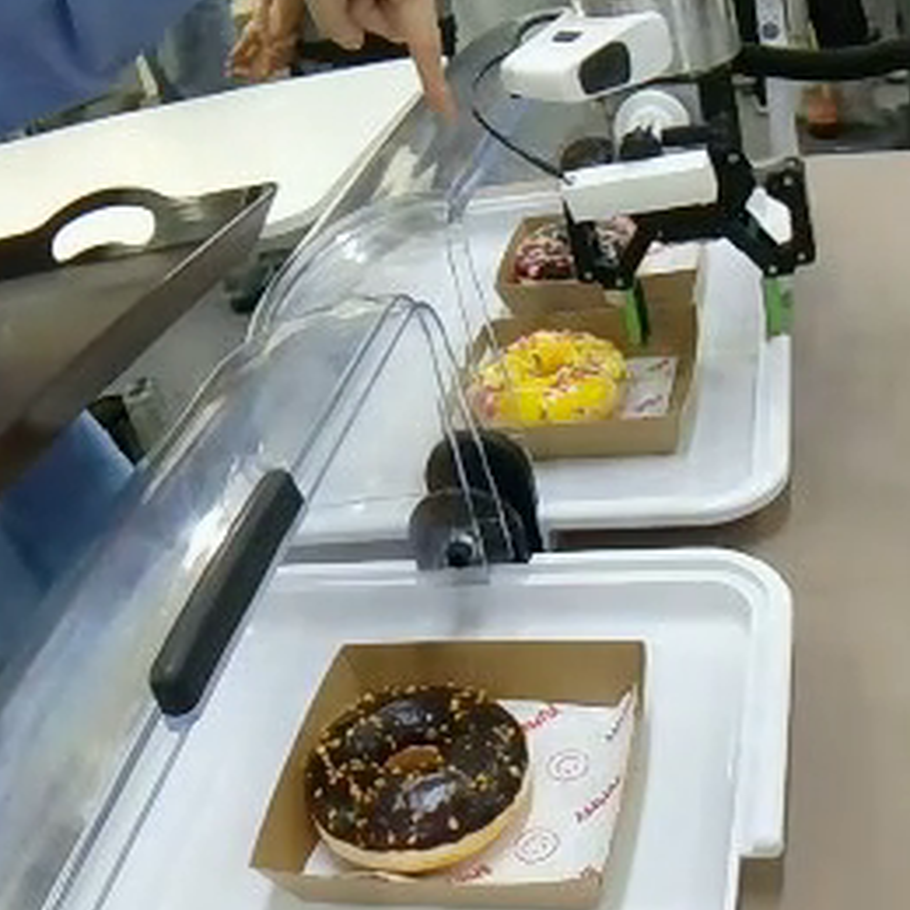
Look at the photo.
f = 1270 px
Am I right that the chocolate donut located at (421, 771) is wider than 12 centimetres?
No.
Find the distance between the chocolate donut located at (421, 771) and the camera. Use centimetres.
51.4 centimetres from the camera.
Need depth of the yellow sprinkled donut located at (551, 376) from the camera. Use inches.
Approximately 29.0 inches.
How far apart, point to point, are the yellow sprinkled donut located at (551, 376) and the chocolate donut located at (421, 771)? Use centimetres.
Approximately 30.6 centimetres.
